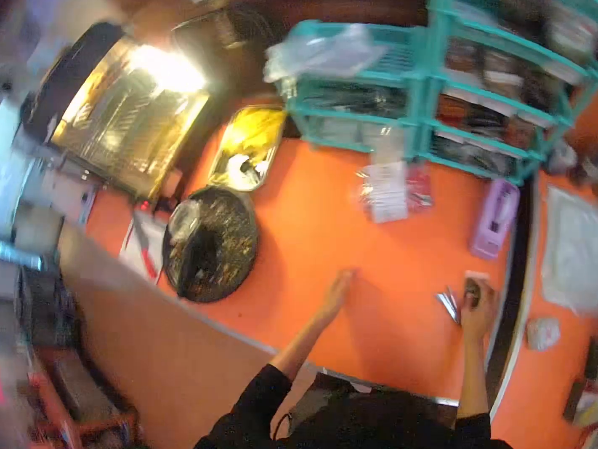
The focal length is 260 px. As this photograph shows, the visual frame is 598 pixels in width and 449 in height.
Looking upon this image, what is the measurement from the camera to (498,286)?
0.475 m

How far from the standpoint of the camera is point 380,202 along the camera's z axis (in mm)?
561

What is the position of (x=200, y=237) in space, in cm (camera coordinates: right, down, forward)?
(-28.6, 3.5, 70.8)

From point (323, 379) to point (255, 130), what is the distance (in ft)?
2.459

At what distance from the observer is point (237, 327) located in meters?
0.657

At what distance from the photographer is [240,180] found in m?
0.752

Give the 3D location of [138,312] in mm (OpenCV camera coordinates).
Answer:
(-679, 343, 872)

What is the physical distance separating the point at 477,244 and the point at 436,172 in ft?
0.707

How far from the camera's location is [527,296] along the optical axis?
376 millimetres

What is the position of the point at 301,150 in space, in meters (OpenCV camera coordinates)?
(0.006, -0.244, 0.836)

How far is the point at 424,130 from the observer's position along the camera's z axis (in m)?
0.488

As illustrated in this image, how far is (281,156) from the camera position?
84.9cm

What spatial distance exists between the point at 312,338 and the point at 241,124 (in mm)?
711

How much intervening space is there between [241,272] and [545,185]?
0.817 meters

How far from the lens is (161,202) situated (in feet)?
2.515

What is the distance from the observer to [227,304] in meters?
0.665
